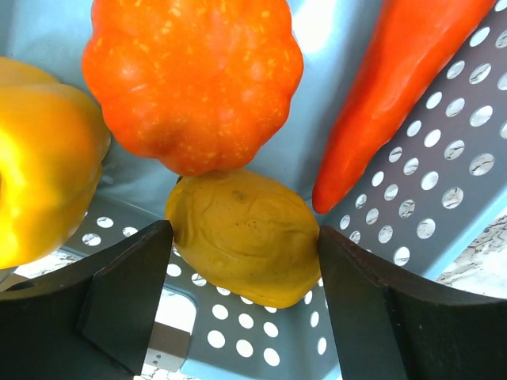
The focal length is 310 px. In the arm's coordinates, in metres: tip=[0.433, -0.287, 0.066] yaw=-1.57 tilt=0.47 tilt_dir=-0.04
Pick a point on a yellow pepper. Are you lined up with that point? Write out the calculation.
Yellow pepper: at (55, 138)
Spot straight below the gripper: (242, 232)
Offset right in the picture ≈ -0.065 m
Offset up in the picture ≈ 0.052 m
Picture right, in the arm's axes = (cos(yaw), sin(yaw)) = (cos(-1.57), sin(-1.57)) = (0.001, -1.000)
Picture up, in the arm's axes = (-sin(yaw), cos(yaw)) = (1.000, 0.001)
Move = offset right · picture right + offset up · picture up = -0.065 · (0.001, -1.000) + 0.052 · (1.000, 0.001) = (0.052, 0.065) m
Target = tip + move = (0.433, -0.287) + (0.052, 0.065) = (0.485, -0.222) m
Distance to move = √(0.052² + 0.065²) = 0.083 m
Lined up (within 0.02 m)? 0.083 ≥ 0.02, so no
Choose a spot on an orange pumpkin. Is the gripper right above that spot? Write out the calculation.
Orange pumpkin: at (192, 79)
Spot straight below the gripper: (242, 232)
Offset right in the picture ≈ -0.015 m
Offset up in the picture ≈ 0.071 m
Picture right, in the arm's axes = (cos(yaw), sin(yaw)) = (cos(-1.57), sin(-1.57)) = (0.001, -1.000)
Picture up, in the arm's axes = (-sin(yaw), cos(yaw)) = (1.000, 0.001)
Move = offset right · picture right + offset up · picture up = -0.015 · (0.001, -1.000) + 0.071 · (1.000, 0.001) = (0.071, 0.015) m
Target = tip + move = (0.433, -0.287) + (0.071, 0.015) = (0.504, -0.272) m
Distance to move = √(0.071² + 0.015²) = 0.073 m
Lined up (within 0.02 m)? 0.073 ≥ 0.02, so no
